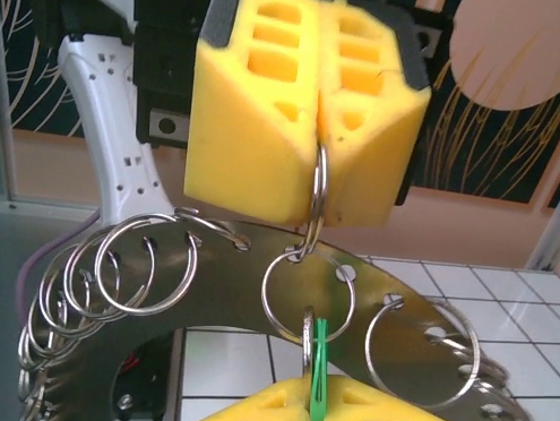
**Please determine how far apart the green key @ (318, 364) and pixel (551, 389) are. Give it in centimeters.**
61.4

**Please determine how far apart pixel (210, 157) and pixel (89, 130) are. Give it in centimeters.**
38.3

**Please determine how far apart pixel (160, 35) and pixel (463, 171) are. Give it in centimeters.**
76.3

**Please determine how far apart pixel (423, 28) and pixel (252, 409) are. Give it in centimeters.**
13.1

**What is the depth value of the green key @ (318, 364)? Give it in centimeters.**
8.1

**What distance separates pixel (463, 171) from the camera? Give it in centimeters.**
80.6

